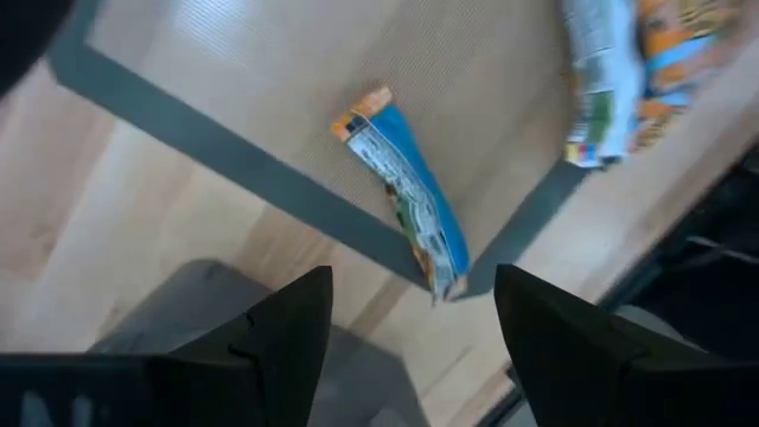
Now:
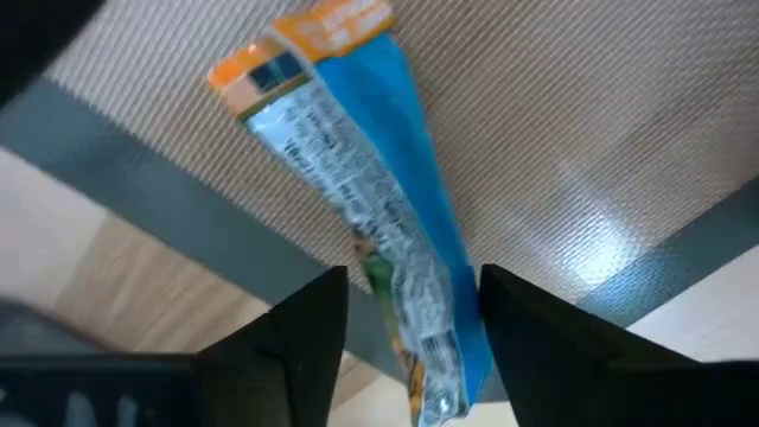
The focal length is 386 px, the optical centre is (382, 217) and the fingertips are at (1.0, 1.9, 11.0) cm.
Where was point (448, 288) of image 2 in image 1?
[434, 205]
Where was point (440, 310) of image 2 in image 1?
[433, 219]
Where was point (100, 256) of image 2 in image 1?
[261, 228]
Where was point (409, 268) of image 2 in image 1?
[416, 200]
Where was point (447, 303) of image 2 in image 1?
[436, 214]
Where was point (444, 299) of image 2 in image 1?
[434, 212]
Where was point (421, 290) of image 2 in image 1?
[423, 209]
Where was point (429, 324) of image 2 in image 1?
[429, 227]
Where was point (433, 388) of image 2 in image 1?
[438, 264]
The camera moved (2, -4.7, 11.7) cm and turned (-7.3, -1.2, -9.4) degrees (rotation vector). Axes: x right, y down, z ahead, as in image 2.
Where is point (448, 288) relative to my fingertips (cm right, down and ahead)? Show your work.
Same point in image 1: (434, 205)
Lens distortion: small
Corrected for the turn = (434, 205) rotated by (7.3, 1.2, 9.4) degrees = (448, 165)
Shift in y = 165 - 288 = -123 px
Pixels from centre = 165 - 217 = -52 px
Depth = (focal length · move down - pixels from centre · move ahead) / shift = (386 · (-4.7) - (-52) · 11.7) / (-123) = (-1814.2 - (-608.4)) / (-123) = -1205.8 / (-123) = 9.8 cm
Right of the camera = (x - centre x) · depth / focal length = (448 - 382) · 9.8 / 386 = 1.7 cm
Down from the camera = (y - centre y) · depth / focal length = (288 - 217) · 9.8 / 386 = 1.8 cm
Offset = (right, down, depth) - fingertips = (1.7, 1.8, 9.8) - (1.0, 1.9, 11.0) = (0.7, -0.1, -1.2) cm
Would the fingertips close on that exact spot? yes
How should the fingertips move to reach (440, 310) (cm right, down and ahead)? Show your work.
Same point in image 1: (433, 219)
Lens distortion: small
Corrected for the turn = (433, 219) rotated by (7.3, 1.2, 9.4) degrees = (445, 179)
Shift in y = 179 - 310 = -131 px
Pixels from centre = 179 - 217 = -38 px
Depth = (focal length · move down - pixels from centre · move ahead) / shift = (386 · (-4.7) - (-38) · 11.7) / (-131) = (-1814.2 - (-444.6)) / (-131) = -1369.6 / (-131) = 10.5 cm
Right of the camera = (x - centre x) · depth / focal length = (440 - 382) · 10.5 / 386 = 1.6 cm
Down from the camera = (y - centre y) · depth / focal length = (310 - 217) · 10.5 / 386 = 2.5 cm
Offset = (right, down, depth) - fingertips = (1.6, 2.5, 10.5) - (1.0, 1.9, 11.0) = (0.6, 0.6, -0.5) cm
Would the fingertips close on that exact spot? yes
